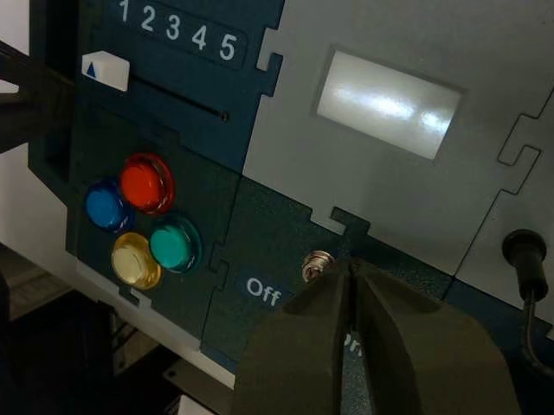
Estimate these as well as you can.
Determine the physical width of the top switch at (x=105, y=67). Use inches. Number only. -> 0.6
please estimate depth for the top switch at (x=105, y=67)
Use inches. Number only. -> 6.4
